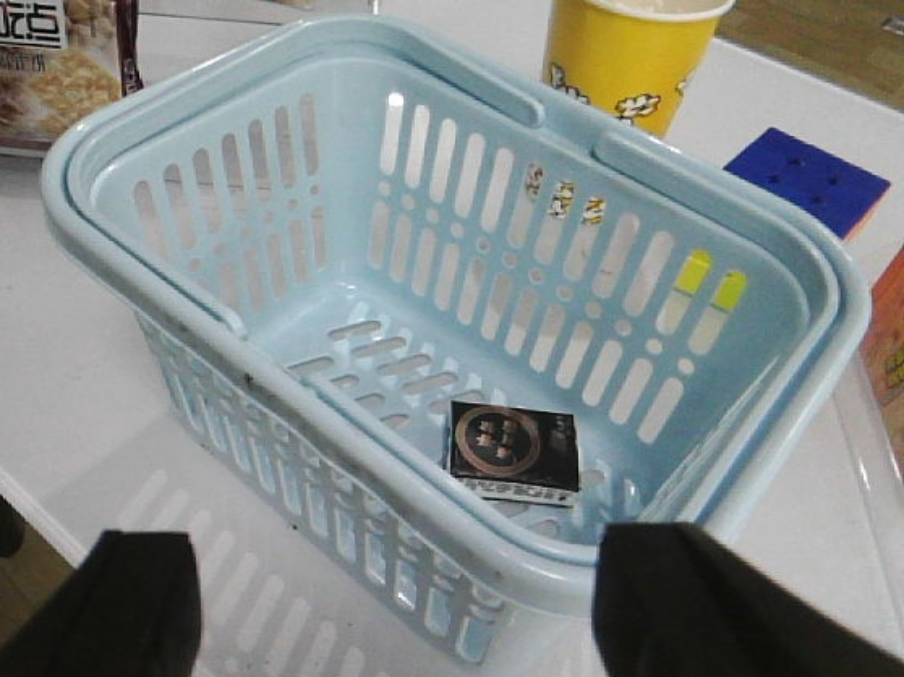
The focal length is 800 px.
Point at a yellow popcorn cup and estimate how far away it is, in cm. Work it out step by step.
Pixel: (624, 57)
Opposite edges: (543, 68), (694, 68)
Span in pixels = 694 - 543 = 151 px
Real span ≈ 9.8 cm
Depth = focal length × real span / span in pixels = 800 × 9.8 / 151 = 51.9 cm
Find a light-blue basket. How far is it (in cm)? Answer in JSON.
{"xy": [358, 227], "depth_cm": 52.3}
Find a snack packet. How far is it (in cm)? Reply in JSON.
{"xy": [38, 63], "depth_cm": 57.9}
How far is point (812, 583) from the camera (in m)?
0.445
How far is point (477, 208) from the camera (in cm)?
45.3
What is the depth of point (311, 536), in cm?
43.2
